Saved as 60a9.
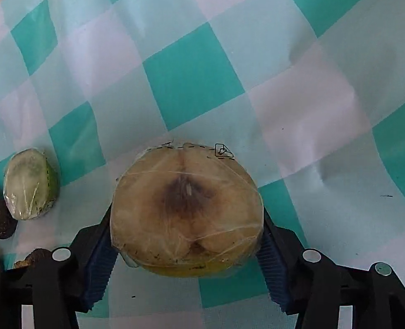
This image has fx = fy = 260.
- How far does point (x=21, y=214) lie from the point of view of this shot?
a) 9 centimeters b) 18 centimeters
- b) 18 centimeters
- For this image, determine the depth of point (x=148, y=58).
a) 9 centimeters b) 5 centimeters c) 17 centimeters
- c) 17 centimeters
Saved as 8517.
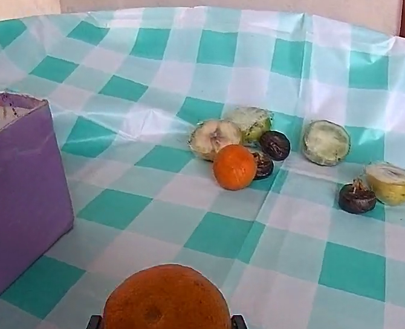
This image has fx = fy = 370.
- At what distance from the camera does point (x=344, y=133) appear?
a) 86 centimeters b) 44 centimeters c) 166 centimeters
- b) 44 centimeters
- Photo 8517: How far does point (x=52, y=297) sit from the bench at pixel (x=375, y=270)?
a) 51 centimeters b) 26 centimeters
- b) 26 centimeters
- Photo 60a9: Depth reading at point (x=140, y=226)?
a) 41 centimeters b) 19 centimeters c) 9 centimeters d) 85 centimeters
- c) 9 centimeters
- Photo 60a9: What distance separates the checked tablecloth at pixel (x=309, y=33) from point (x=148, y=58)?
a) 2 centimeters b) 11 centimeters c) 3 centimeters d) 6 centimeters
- b) 11 centimeters
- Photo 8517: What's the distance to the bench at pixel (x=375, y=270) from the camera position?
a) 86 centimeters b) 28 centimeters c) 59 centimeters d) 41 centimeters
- b) 28 centimeters
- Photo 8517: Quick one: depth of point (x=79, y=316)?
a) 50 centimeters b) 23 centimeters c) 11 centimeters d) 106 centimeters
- b) 23 centimeters
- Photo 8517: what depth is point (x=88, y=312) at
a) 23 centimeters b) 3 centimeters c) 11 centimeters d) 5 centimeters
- a) 23 centimeters
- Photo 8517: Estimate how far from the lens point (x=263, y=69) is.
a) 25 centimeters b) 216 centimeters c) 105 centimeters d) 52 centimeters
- d) 52 centimeters
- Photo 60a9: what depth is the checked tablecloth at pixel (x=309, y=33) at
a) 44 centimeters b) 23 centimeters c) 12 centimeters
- c) 12 centimeters
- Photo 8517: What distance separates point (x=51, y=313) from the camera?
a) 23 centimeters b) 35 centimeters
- a) 23 centimeters
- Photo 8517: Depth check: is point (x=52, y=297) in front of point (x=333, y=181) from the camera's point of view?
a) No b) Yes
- b) Yes
